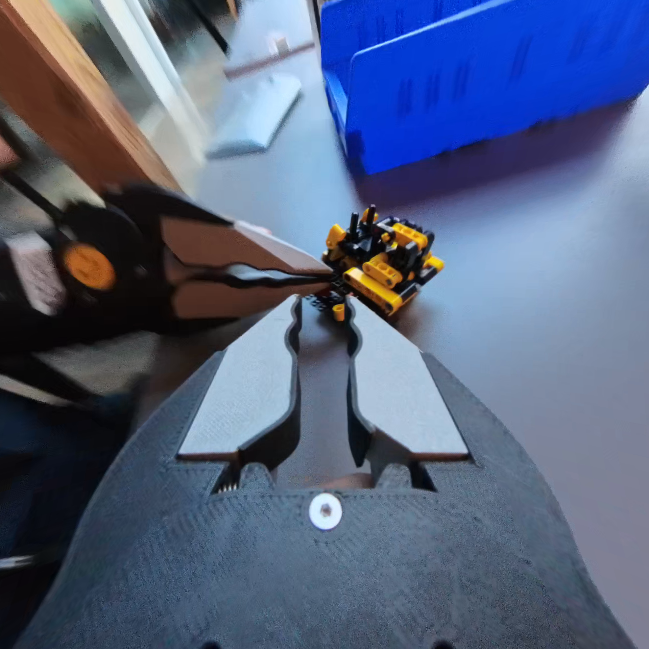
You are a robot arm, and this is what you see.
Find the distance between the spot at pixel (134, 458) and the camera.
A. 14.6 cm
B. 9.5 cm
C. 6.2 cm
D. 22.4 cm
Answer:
C.
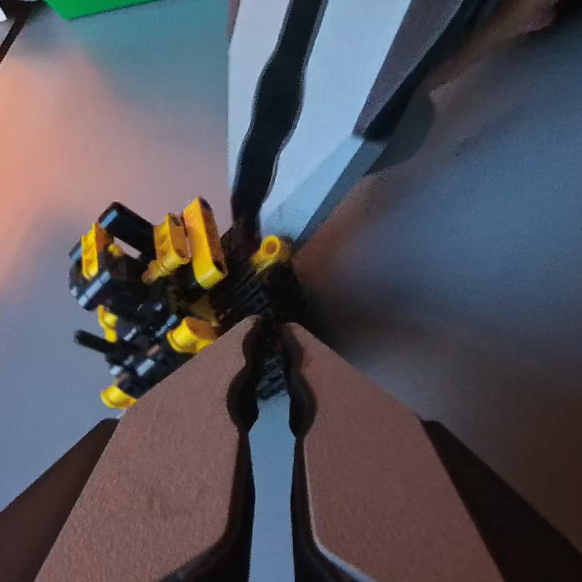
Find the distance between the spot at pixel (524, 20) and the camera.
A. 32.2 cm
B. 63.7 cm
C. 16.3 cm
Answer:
C.
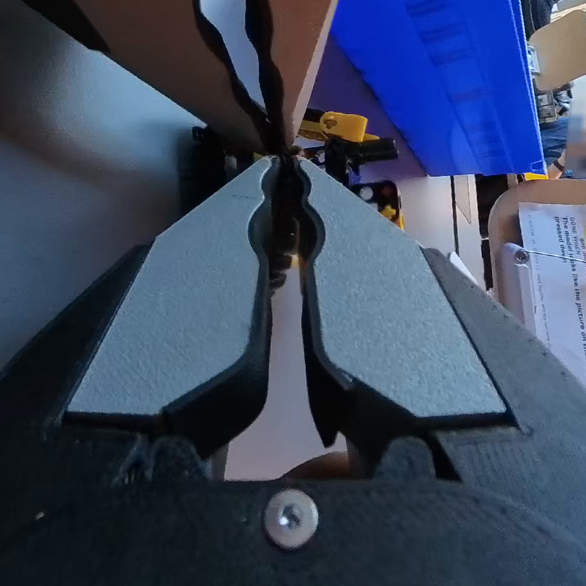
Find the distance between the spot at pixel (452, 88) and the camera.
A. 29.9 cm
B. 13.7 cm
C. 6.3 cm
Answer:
A.
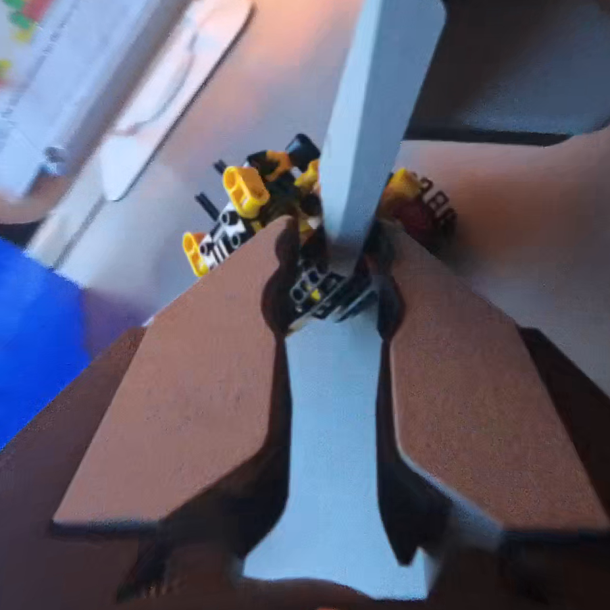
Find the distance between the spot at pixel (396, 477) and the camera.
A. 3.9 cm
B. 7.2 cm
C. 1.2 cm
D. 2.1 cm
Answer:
B.
